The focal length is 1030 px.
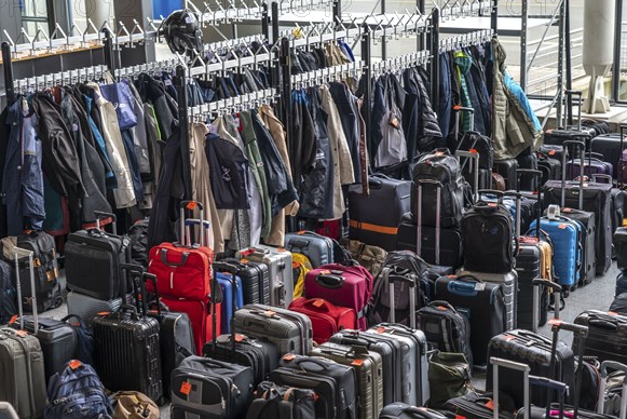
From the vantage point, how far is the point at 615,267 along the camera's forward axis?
7724 millimetres

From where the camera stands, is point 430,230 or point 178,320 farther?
point 430,230

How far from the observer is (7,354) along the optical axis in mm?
5101

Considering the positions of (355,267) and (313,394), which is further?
(355,267)

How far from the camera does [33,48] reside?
6941 mm

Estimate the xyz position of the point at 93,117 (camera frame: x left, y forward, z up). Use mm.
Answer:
(1507, 7064, 632)

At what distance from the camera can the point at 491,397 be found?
4.61 metres

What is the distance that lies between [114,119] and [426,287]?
2.55 meters

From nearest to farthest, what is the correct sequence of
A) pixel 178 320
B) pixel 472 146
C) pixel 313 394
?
pixel 313 394, pixel 178 320, pixel 472 146

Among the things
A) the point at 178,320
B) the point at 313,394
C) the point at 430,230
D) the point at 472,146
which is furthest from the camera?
the point at 472,146

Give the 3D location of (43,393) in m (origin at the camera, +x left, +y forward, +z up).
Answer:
(1.37, 5.23, -0.93)

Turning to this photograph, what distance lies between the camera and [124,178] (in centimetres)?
719

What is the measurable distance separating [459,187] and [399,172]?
5.42ft

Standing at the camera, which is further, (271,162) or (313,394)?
(271,162)

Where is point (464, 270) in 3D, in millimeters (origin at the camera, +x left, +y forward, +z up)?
(-892, 6105, -360)

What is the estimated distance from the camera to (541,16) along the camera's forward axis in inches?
414

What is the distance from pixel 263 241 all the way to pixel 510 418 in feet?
8.70

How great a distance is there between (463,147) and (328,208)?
1.53 meters

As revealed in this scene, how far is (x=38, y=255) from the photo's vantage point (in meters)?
6.76

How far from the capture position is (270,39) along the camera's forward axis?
9.11 m

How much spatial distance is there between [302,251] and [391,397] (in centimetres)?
174

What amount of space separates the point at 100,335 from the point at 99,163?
190cm

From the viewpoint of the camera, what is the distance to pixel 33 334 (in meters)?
5.28
